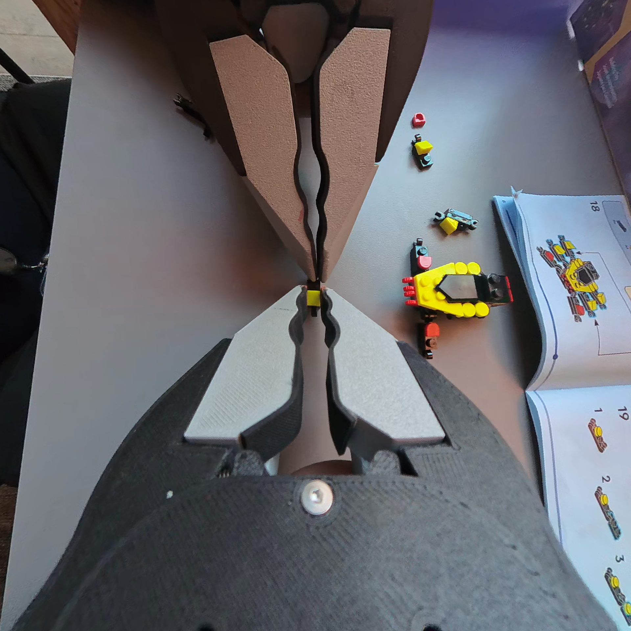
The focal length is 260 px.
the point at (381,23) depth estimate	90 mm
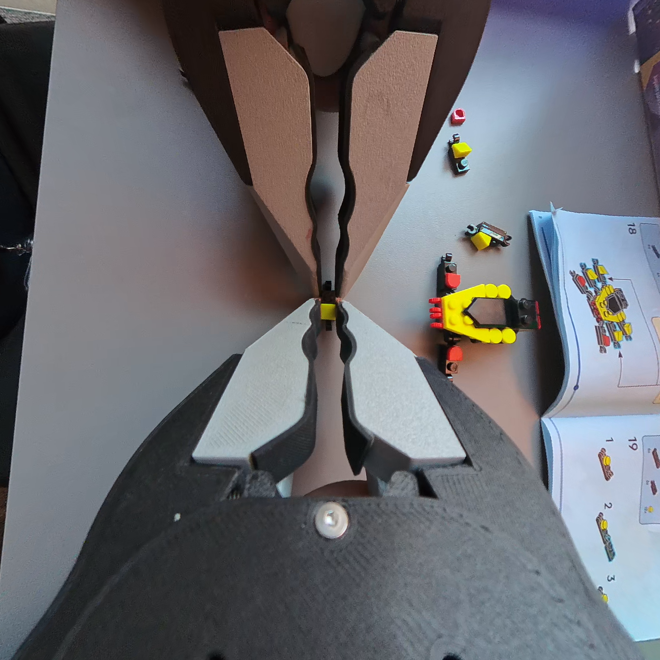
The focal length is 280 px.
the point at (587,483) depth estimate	165 mm
